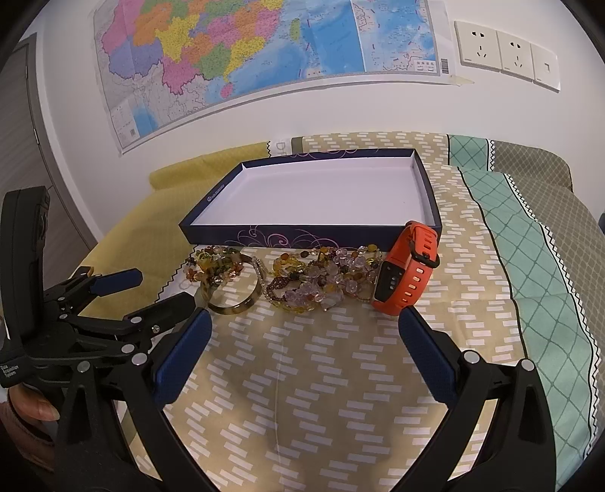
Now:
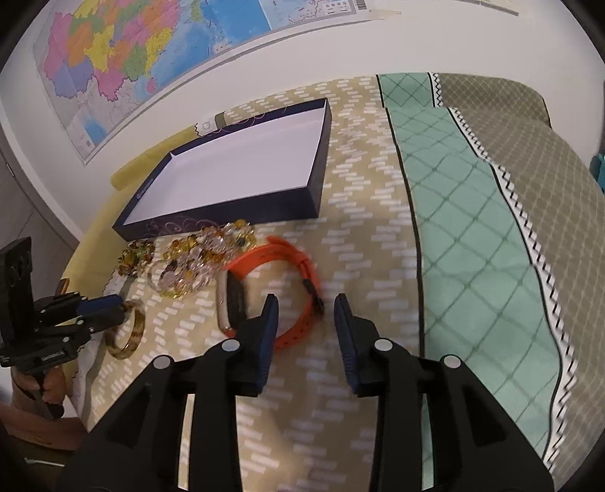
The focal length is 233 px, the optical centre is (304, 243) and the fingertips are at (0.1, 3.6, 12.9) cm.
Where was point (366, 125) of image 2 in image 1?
[446, 179]
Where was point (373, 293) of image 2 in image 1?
[489, 308]
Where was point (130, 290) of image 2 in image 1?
[214, 298]
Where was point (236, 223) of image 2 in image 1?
[368, 247]
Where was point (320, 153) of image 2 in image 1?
[431, 199]
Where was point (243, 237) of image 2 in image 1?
[377, 260]
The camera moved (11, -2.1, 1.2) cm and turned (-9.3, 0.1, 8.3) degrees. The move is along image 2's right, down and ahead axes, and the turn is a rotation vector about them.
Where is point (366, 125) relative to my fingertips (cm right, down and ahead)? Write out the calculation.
In image 1: (446, 179)
Lens distortion: too large to triangulate
Depth ≈ 24.8 cm
Right of the camera ≈ 7.4 cm
Down from the camera ≈ -14.2 cm
Offset = (right, down, depth) − fingertips = (7.4, -14.2, 24.8) − (0.1, 3.6, 12.9) = (7.3, -17.8, 11.9) cm
Would closing now pinch that exact spot? no
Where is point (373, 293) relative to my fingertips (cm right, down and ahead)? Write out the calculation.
In image 1: (489, 308)
Lens distortion: too large to triangulate
Depth ≈ 12.7 cm
Right of the camera ≈ 3.9 cm
Down from the camera ≈ 2.9 cm
Offset = (right, down, depth) − fingertips = (3.9, 2.9, 12.7) − (0.1, 3.6, 12.9) = (3.8, -0.7, -0.2) cm
Would closing now pinch that exact spot? maybe
